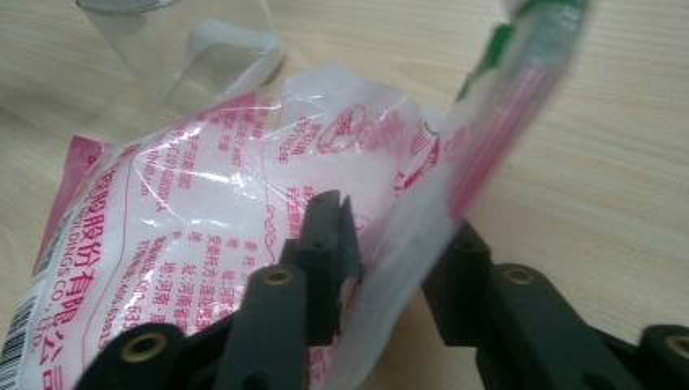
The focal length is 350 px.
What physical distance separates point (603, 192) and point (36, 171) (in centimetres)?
29.1

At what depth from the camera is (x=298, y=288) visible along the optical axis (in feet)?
0.21

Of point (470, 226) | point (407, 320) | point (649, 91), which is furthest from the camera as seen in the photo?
point (649, 91)

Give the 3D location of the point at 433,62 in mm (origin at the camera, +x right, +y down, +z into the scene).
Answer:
(50, -74, 196)

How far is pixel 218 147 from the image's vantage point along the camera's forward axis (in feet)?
0.39

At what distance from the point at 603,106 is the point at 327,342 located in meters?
0.17

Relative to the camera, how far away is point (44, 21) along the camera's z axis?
0.32 metres

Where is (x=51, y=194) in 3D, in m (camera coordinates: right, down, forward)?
(-0.160, 0.000, 0.192)

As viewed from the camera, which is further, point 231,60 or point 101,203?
point 231,60

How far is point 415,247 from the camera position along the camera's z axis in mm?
78

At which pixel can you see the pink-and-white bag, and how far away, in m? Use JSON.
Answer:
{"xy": [187, 212], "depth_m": 0.101}

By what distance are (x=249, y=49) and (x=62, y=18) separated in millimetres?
253

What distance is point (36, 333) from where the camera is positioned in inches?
3.49

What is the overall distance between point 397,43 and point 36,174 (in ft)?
0.74

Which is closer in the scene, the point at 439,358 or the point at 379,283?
the point at 379,283

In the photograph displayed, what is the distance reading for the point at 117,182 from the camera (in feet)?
0.35

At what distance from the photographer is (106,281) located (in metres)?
0.09

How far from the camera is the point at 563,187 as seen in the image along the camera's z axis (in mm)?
143
